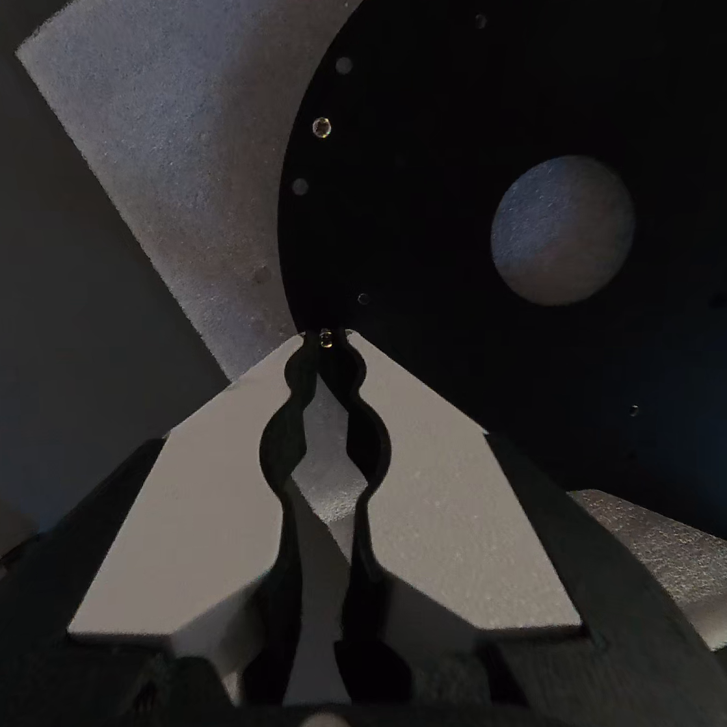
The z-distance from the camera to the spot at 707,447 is 6.7 inches.
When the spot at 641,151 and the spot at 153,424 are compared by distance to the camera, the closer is the spot at 641,151.
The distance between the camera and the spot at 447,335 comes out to 6.2 inches.
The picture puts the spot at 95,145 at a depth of 6.1 inches.
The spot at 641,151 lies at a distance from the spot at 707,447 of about 3.6 inches.
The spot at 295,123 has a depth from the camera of 5.7 inches.
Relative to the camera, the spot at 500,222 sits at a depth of 6.2 inches.
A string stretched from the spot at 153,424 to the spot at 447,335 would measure 4.0 inches.
